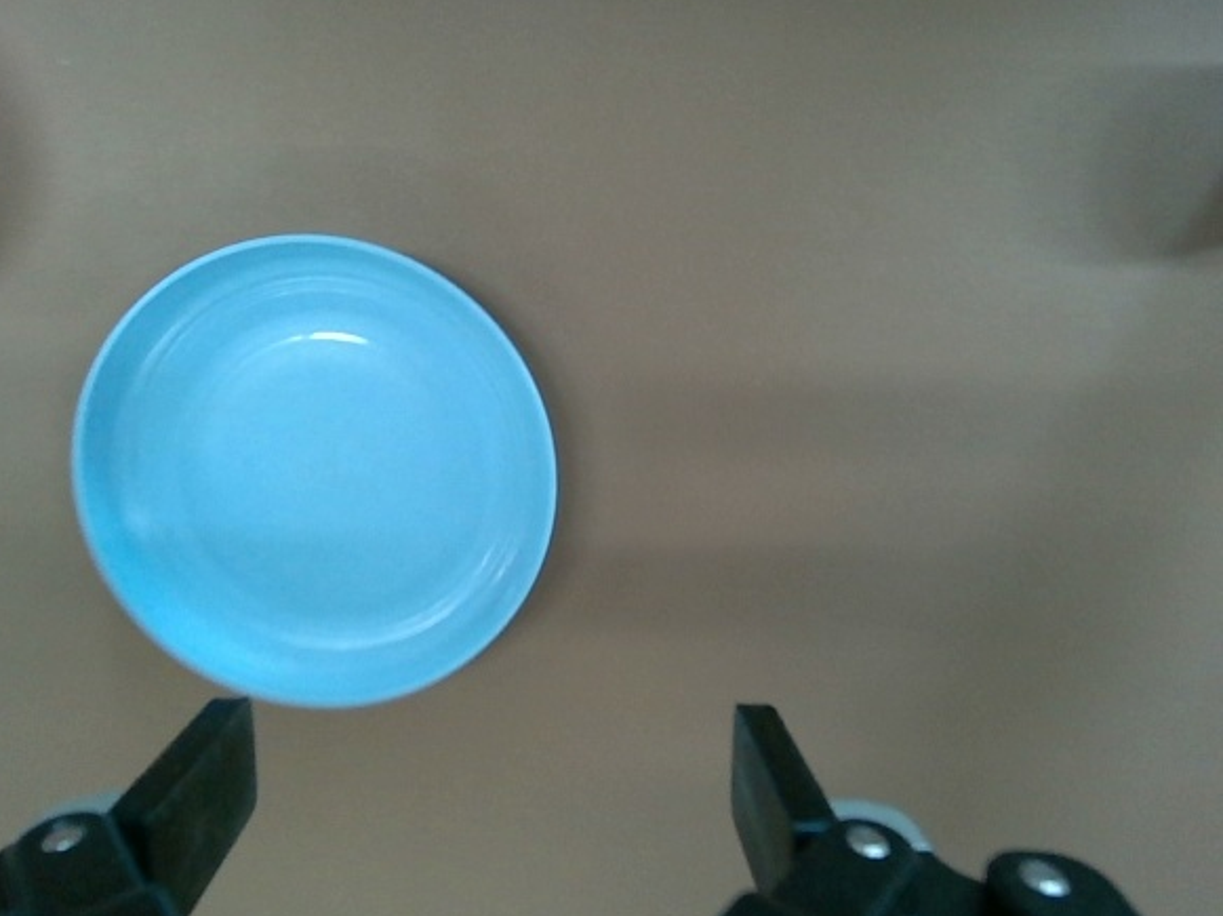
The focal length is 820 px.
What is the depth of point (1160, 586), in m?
0.369
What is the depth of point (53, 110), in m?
0.332
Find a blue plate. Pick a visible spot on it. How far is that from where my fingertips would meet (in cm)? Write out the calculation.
Where the fingertips would meet: at (501, 723), depth ≈ 16.4 cm
Blue plate: at (312, 445), depth ≈ 35.5 cm
Forward = object depth - fingertip depth = 35.5 - 16.4 = 19.1 cm
Right of the fingertips ≈ -9.5 cm
Down from the fingertips ≈ -5.2 cm
Total distance = √(forward² + right² + down²) = √(19.1² + (-9.5)² + (-5.2)²) = 22.0 cm
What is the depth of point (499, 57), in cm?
32.9
